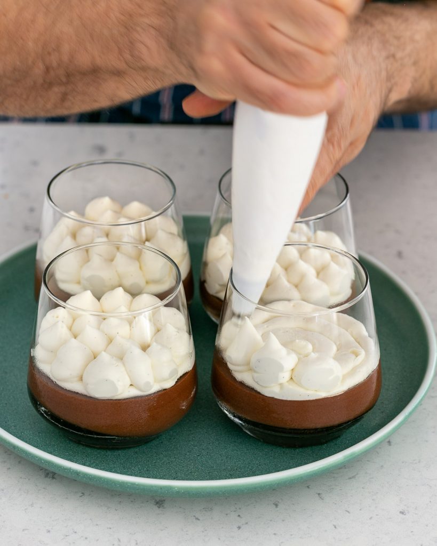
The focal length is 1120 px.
So how far away from us is the spot at pixel [428, 264] in this picture?
Options: 886 mm | 1901 mm | 4081 mm | 413 mm

886 mm

Estimate the camera's range to the clear glass cup near [112, 349].
Options: 440 mm | 638 mm

638 mm

What's the range from the camera to the spot at pixel [237, 339]?
Options: 1201 mm | 656 mm

656 mm

I want to know how far the spot at pixel [318, 331] is from the camera.
Options: 207 mm | 446 mm | 304 mm | 655 mm

655 mm

